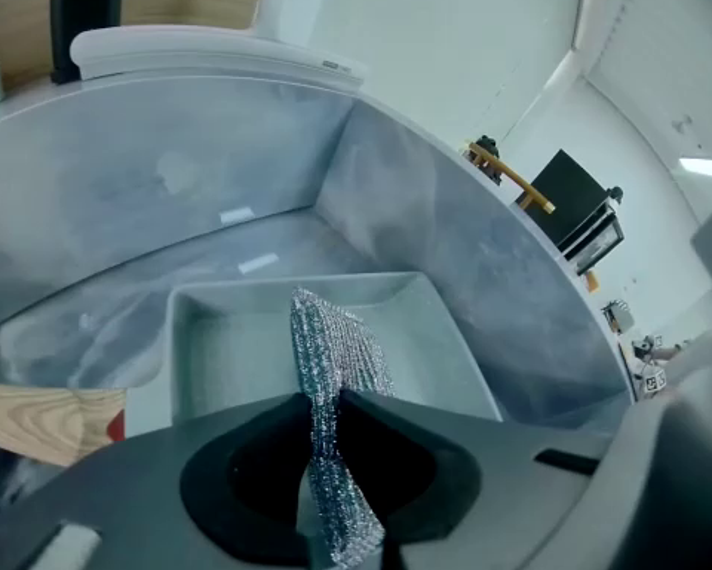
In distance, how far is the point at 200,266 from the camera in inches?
6.08

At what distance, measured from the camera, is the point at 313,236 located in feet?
0.759

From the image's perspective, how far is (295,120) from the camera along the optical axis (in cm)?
14.7

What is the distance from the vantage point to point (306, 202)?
0.242 m

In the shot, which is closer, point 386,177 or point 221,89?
point 221,89

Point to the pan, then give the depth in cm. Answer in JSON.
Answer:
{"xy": [227, 345], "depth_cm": 13.0}

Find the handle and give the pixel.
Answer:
(12,410)

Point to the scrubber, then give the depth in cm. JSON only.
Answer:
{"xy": [331, 351], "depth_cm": 10.7}

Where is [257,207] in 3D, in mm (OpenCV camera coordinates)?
(-92, -75, 193)

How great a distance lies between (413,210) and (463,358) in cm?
12.8

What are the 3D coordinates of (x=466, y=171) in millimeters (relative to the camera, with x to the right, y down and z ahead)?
(83, -82, 149)

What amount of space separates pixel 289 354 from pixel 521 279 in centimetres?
17.8

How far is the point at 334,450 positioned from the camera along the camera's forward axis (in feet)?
0.303

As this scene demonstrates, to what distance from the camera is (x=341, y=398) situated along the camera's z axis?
0.315 feet

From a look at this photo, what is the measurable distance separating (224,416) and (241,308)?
0.281 feet

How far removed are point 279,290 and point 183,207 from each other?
99mm

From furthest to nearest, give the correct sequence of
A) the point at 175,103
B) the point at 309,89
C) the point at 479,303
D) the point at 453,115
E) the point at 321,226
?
the point at 453,115
the point at 321,226
the point at 479,303
the point at 309,89
the point at 175,103

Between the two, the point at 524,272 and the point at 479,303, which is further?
the point at 479,303

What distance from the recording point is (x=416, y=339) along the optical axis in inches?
7.58

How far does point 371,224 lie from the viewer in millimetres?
222
